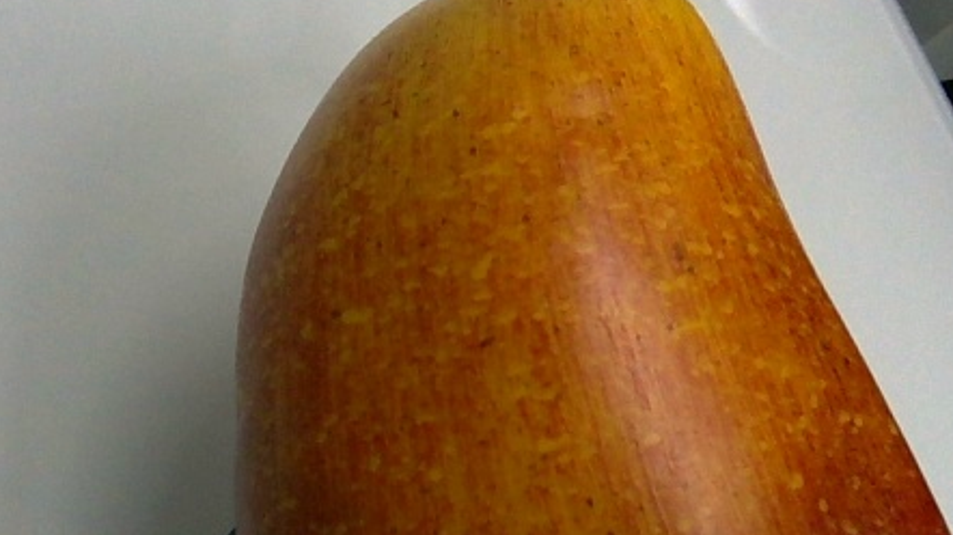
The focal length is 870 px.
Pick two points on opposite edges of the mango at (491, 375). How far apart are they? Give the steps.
Actual size ≈ 5.1 cm
Edge pixels: (240, 375), (869, 375)
Size in pixels = 869 - 240 = 629 px
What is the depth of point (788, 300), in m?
0.07
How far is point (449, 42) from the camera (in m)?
0.07
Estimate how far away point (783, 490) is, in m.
0.06
